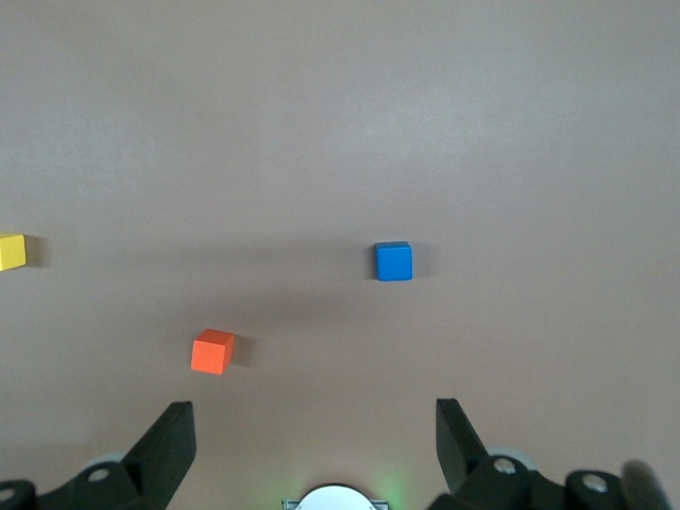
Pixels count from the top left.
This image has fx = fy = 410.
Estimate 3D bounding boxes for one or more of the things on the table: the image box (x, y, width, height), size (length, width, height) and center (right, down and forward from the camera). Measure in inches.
1. blue cube: [375, 241, 38, 41], [2.0, 2.0, 2.0], [3.1, 0.3, 24.1] in
2. orange cube: [191, 329, 44, 46], [2.1, 2.0, 2.0], [-7.8, 6.0, 25.7] in

